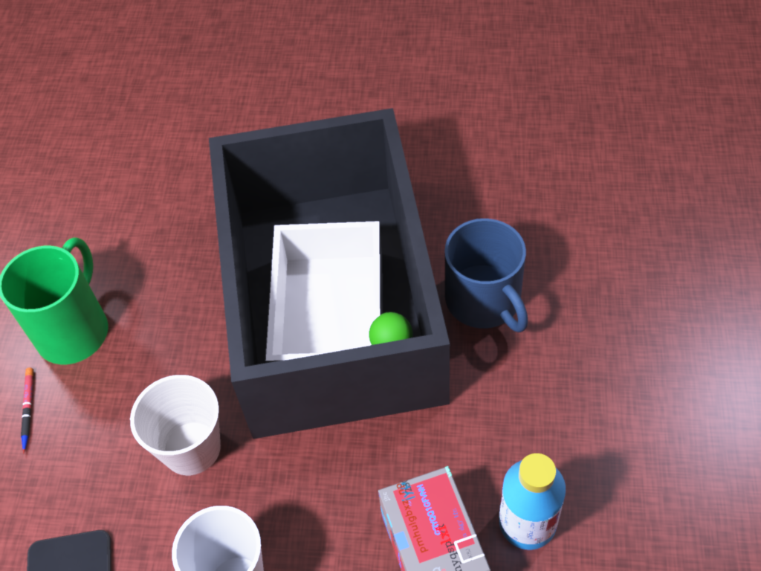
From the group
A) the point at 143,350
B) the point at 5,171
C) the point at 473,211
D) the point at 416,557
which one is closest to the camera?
the point at 416,557

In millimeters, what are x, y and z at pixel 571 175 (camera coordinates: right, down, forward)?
(223, -129, 1157)

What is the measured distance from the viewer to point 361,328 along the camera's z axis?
1049mm

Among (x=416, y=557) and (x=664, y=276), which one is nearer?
(x=416, y=557)

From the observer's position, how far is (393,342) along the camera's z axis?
0.91 meters

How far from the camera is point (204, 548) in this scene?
0.88 meters

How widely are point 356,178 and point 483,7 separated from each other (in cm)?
35.5

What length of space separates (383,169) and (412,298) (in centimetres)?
16.0

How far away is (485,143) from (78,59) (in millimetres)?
555

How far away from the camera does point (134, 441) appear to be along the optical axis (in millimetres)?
997

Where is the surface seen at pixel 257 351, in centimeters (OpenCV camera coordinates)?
(-12.9, 6.9, 104.4)

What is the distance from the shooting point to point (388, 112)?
1.06 meters

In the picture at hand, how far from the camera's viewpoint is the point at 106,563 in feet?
3.02

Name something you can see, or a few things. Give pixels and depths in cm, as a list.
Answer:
- bottle (531, 502): 83.8 cm
- pen (27, 407): 101.7 cm

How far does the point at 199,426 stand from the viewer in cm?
99.8

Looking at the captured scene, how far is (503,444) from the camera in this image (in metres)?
0.97

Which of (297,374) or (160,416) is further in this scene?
(160,416)

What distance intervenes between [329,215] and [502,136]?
0.23m
